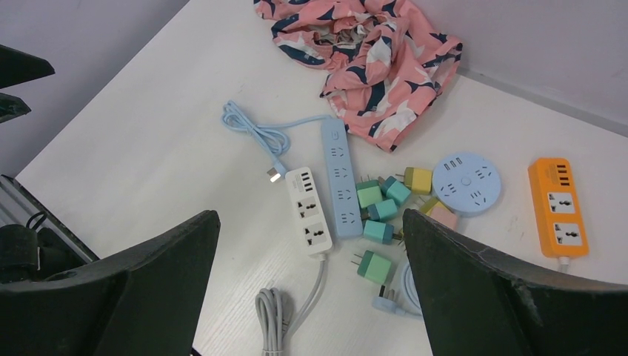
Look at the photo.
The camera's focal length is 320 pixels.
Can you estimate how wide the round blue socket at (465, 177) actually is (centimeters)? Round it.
11 centimeters
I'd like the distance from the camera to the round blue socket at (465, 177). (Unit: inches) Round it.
21 inches
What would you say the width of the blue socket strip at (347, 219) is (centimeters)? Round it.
4 centimeters
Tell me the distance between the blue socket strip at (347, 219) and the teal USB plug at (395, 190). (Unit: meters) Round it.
0.09 meters
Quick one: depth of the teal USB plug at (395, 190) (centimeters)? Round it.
53 centimeters
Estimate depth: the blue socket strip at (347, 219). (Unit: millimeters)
537 millimeters
